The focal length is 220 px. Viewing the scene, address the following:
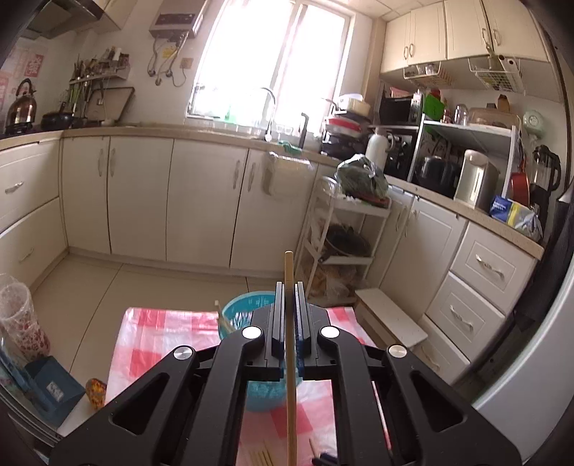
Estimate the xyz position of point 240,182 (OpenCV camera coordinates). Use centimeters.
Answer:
(-22.1, -24.8, 104.7)

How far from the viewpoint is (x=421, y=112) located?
1045 millimetres

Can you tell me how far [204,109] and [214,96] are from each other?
11.8cm

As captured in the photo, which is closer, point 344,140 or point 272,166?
point 272,166

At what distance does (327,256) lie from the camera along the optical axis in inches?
39.77

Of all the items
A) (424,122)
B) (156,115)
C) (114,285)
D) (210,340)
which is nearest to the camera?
(210,340)

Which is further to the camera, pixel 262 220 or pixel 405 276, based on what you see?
pixel 262 220

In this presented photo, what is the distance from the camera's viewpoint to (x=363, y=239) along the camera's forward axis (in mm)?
1223

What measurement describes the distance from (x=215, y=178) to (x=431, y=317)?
1177 mm

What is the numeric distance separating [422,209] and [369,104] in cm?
91.2

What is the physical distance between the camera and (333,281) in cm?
107.9

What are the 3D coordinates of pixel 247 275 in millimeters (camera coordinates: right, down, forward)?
(-225, 255, 1281)

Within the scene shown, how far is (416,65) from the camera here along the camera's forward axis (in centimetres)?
99.0

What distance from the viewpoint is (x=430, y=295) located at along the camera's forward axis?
0.773 m

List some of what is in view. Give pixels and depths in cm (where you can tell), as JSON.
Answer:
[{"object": "shelf cart", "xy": [344, 243], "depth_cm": 114.5}, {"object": "wooden chopstick", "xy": [288, 265]}, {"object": "white step stool", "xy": [391, 319], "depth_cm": 78.6}, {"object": "blue cut-out basket", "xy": [247, 308]}]

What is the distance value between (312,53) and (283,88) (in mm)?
443

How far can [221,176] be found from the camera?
1.012 meters

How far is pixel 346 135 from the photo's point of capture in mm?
1309
